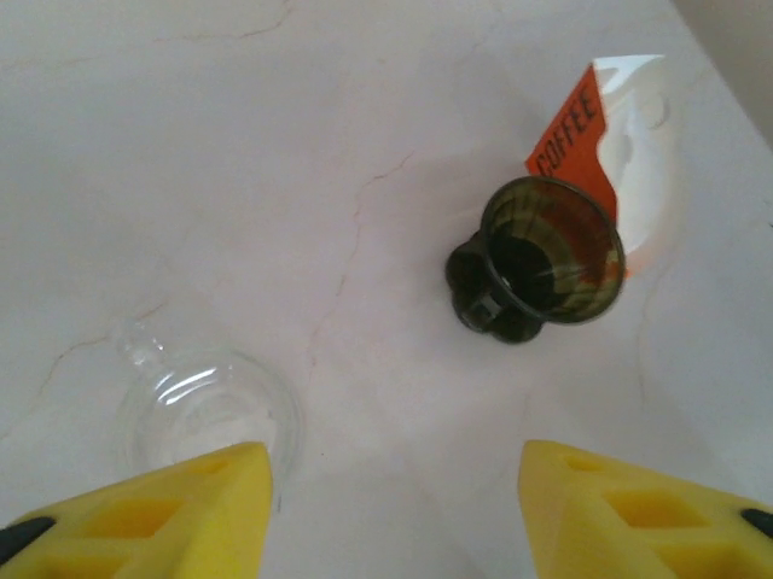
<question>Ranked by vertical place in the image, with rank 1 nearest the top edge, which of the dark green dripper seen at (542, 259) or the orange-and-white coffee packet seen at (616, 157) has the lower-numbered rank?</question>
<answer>The orange-and-white coffee packet</answer>
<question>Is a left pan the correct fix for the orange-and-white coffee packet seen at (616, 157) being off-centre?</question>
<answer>No</answer>
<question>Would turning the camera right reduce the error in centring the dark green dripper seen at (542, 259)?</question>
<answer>Yes</answer>
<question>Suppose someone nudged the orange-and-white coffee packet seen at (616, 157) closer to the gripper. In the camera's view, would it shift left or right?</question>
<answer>Left</answer>
